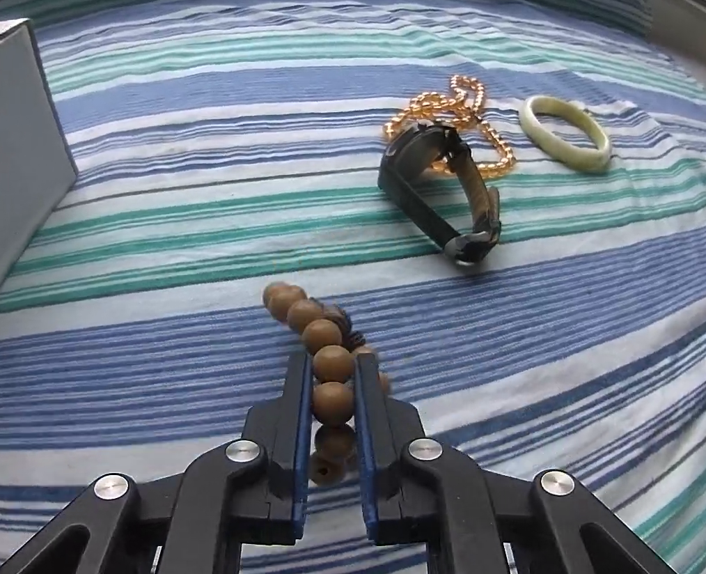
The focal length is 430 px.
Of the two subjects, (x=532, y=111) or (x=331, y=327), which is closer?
(x=331, y=327)

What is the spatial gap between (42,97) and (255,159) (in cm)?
12.2

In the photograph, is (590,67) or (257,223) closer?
(257,223)

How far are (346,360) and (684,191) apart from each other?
0.34 metres

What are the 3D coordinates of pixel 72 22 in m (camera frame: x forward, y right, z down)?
(0.337, -0.313, -0.292)

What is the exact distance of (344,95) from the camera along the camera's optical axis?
27.3 cm

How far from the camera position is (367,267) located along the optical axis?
0.19 meters

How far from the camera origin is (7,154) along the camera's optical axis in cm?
14.3

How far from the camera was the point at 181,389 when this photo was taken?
0.15 meters

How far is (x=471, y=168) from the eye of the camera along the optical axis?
0.690 feet

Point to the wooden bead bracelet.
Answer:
(329, 368)

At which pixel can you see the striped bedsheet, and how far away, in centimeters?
(576,354), 17.9 centimeters

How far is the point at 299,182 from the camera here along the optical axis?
0.22 meters

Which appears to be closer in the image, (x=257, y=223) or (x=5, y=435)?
(x=5, y=435)

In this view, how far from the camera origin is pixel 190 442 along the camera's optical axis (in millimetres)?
140

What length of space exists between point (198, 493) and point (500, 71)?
0.38 meters

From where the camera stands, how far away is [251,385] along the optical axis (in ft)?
0.51

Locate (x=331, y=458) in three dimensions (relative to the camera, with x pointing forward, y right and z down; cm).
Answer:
(11.3, -0.6, 4.8)

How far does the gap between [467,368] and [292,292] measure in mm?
78
